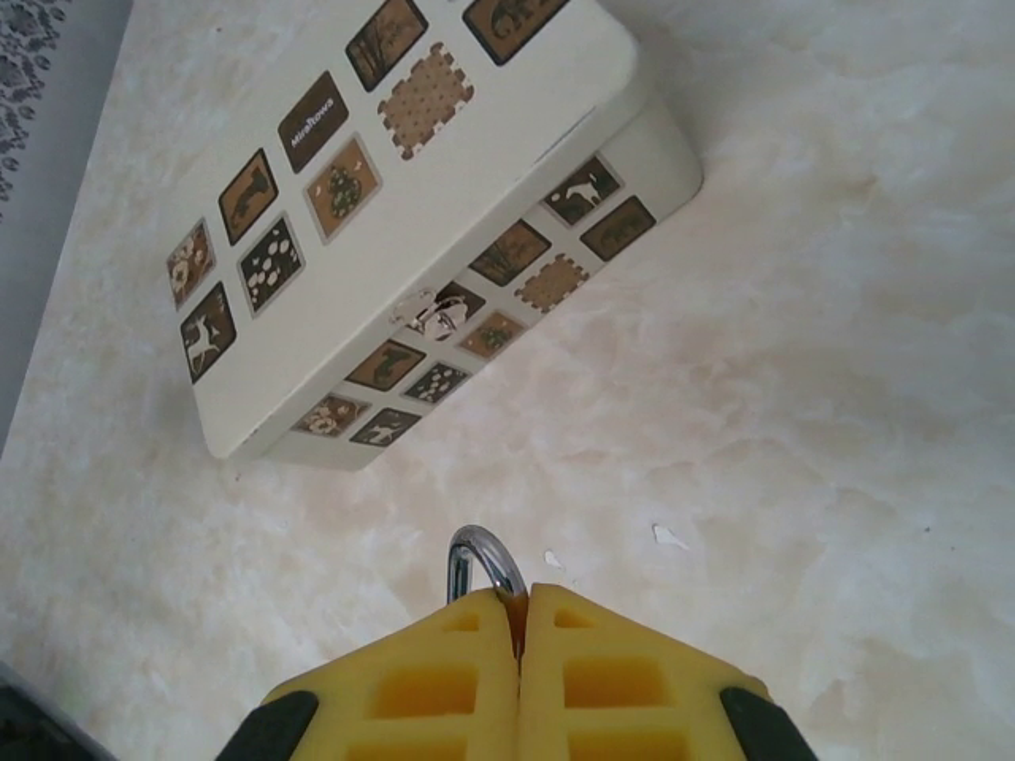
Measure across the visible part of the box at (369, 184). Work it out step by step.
Actual size ≈ 18.9 cm
Opposite edges: (271, 70), (508, 345)
Size in pixels = √((508 − 271)² + (345 − 70)²) = 363 px
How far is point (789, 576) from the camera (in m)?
0.221
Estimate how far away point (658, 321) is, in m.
0.269
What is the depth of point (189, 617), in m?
0.397
